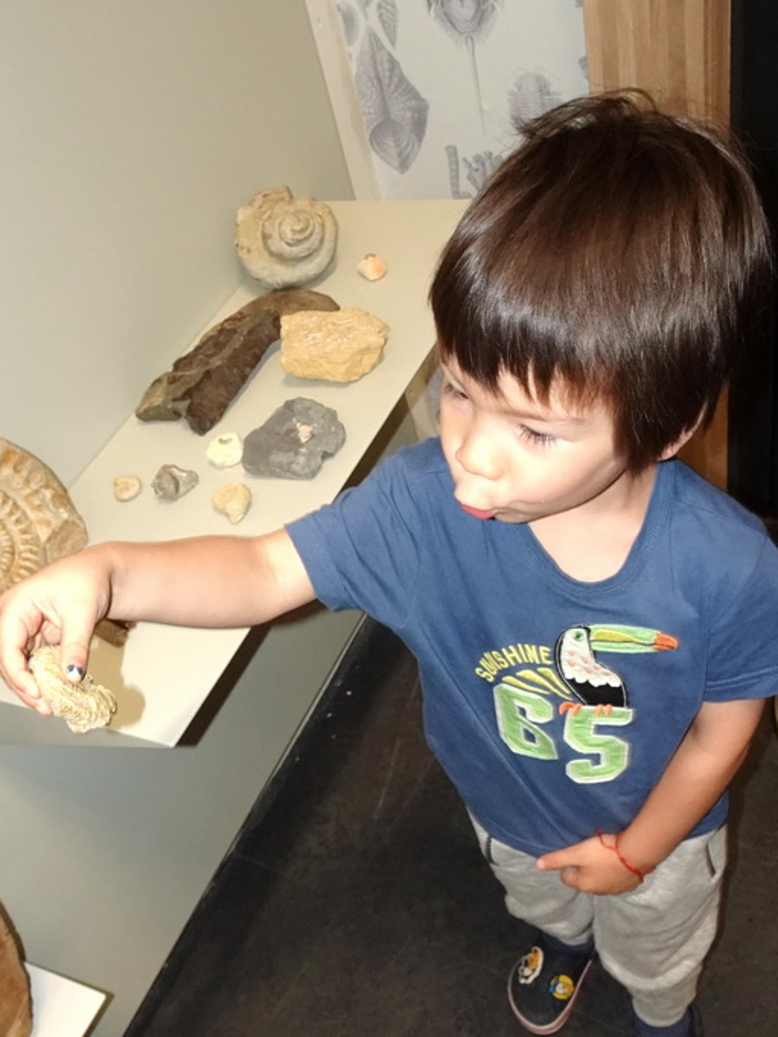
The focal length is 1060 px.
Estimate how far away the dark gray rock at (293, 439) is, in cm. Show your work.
Edge pixels: (244, 439), (345, 439)
Real size ≈ 12.2 cm
Size in the image = 345 - 244 = 101 px
Depth = focal length · real size / size in the image = 1060 · 12.2 / 101 = 128.0 cm
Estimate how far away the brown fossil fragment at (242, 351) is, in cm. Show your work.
Edge pixels: (164, 421), (303, 289)
Real size ≈ 25.0 cm
Size in the image = √((303 - 164)² + (421 - 289)²) = 192 px
Depth = focal length · real size / size in the image = 1060 · 25.0 / 192 = 138.0 cm
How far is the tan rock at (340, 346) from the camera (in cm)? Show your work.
Edge pixels: (279, 343), (386, 343)
Real size ≈ 13.6 cm
Size in the image = 386 - 279 = 107 px
Depth = focal length · real size / size in the image = 1060 · 13.6 / 107 = 134.7 cm
